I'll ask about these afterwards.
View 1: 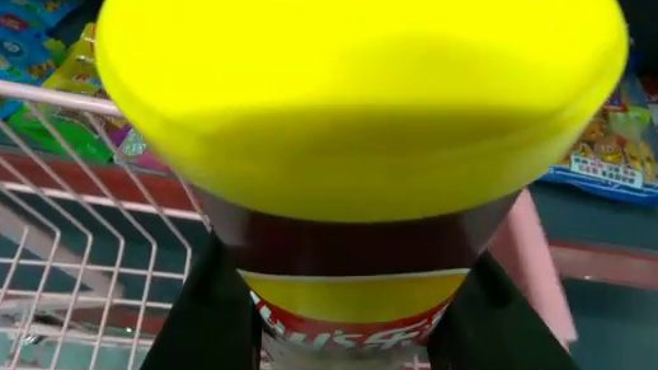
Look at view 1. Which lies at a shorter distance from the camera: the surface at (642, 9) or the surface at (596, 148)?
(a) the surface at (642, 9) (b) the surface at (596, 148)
b
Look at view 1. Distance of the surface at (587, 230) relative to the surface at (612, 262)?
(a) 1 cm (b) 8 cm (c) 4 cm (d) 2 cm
c
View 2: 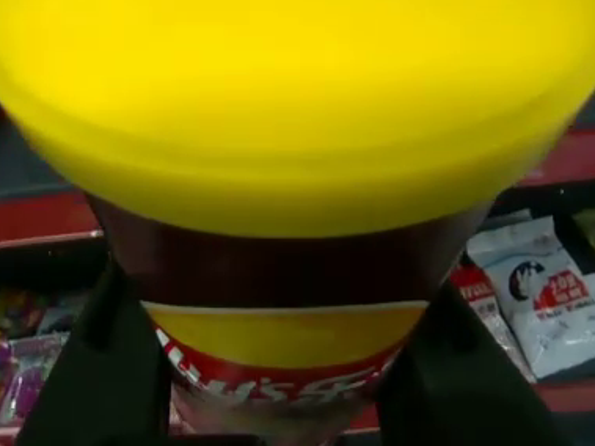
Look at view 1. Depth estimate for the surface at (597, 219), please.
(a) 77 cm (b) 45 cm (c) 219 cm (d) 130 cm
b
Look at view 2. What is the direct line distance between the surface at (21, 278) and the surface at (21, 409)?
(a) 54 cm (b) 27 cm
b
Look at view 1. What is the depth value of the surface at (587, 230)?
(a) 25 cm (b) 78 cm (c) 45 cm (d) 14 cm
c
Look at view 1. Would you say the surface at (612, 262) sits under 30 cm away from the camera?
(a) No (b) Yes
a
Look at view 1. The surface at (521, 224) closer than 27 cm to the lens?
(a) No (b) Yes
b
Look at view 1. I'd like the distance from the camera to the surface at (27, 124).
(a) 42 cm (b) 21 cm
a
